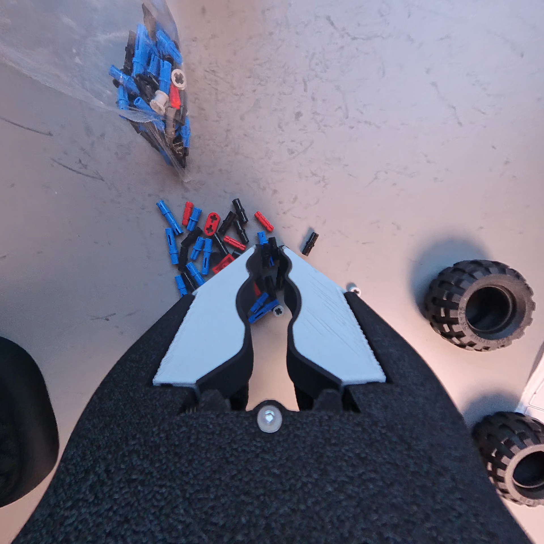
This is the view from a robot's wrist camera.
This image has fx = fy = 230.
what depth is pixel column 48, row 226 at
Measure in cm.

15.3 cm.

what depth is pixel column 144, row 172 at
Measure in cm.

14.9 cm.

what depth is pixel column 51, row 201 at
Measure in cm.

15.2 cm.

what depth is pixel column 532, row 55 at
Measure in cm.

13.9 cm.

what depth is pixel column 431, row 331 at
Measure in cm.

16.0 cm.

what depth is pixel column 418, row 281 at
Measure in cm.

15.6 cm.

